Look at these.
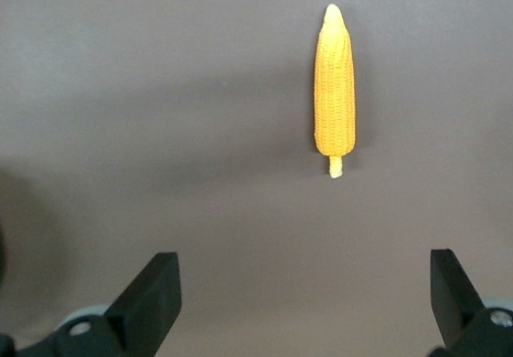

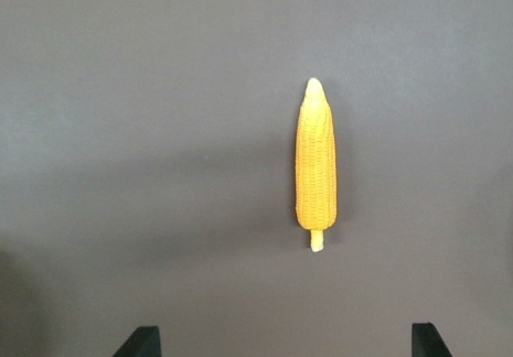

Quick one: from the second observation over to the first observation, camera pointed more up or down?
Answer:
down
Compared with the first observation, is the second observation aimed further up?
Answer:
yes
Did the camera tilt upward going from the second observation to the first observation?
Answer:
no
